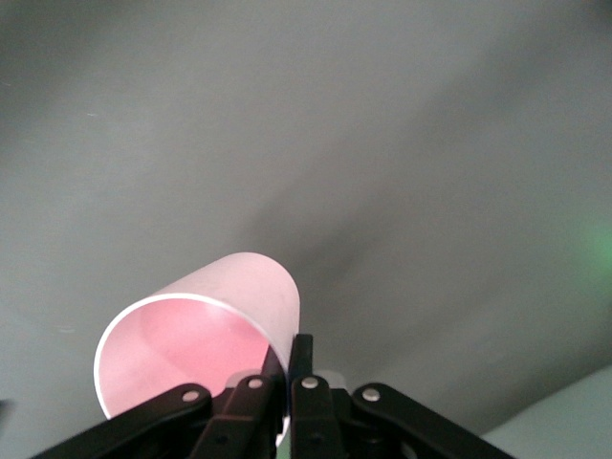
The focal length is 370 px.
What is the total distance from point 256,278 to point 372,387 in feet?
0.229

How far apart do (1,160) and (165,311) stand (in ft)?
1.717

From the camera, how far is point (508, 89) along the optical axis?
49.6 cm

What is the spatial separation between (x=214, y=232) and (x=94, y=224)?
0.184m

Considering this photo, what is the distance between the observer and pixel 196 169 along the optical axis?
0.534 m

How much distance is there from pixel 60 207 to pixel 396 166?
0.505 m

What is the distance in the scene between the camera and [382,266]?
606 millimetres

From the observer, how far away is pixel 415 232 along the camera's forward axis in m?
0.582

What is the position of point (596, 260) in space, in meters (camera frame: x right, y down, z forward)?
(0.477, 0.049, 0.608)

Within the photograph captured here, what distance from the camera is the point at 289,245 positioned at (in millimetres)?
587

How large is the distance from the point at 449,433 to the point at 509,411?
32.32 inches

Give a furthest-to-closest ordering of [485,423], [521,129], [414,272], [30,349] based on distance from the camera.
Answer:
[485,423], [30,349], [414,272], [521,129]

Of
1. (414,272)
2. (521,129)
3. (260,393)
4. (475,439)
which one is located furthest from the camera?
(414,272)

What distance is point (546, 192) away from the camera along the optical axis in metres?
0.559

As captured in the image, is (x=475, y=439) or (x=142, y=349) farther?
(x=142, y=349)

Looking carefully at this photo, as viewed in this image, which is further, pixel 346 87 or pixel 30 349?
pixel 30 349

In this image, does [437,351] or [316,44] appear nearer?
[316,44]

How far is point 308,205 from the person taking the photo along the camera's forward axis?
22.05 inches

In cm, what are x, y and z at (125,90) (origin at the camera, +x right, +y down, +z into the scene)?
(-24.3, -18.7, 48.7)

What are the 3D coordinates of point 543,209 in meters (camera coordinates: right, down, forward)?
(0.365, -0.033, 0.570)

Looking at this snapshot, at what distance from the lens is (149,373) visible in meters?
0.159

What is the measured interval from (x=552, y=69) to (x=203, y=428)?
58.5 cm

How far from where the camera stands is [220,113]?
1.649ft
